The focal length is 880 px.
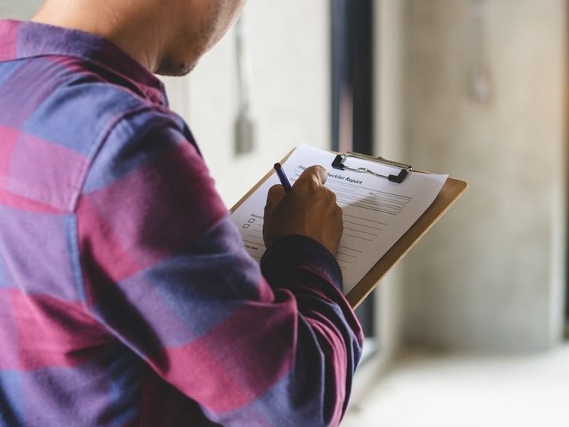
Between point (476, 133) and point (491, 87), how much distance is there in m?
0.19

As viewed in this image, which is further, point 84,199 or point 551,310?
point 551,310

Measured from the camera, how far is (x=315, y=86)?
2616 millimetres

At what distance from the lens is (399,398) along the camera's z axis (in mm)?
3016

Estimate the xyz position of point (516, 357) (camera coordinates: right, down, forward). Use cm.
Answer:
(92, 57, 344)

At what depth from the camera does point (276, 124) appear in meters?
2.34

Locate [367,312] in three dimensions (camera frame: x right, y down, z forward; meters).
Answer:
(0.31, 0.37, 3.28)

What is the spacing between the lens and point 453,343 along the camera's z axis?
141 inches

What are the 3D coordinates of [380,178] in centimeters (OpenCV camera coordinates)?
(10, -4, 95)

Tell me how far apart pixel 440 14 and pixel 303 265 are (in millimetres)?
2858

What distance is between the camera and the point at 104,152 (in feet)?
1.92

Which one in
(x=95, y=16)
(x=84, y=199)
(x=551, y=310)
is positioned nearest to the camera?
(x=84, y=199)

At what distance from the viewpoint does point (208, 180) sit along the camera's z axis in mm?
624

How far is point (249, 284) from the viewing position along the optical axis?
0.62m

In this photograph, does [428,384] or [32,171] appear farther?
[428,384]

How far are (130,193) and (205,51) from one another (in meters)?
0.24

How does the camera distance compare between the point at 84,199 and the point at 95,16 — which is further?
the point at 95,16

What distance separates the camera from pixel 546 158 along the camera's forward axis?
338 cm

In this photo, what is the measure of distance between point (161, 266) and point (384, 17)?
273 centimetres

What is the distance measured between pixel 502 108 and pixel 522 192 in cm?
34

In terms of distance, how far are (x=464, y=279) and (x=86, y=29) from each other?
3.01 metres

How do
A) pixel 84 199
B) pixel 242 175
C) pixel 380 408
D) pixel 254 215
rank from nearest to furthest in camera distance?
pixel 84 199, pixel 254 215, pixel 242 175, pixel 380 408

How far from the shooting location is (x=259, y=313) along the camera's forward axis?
24.6 inches
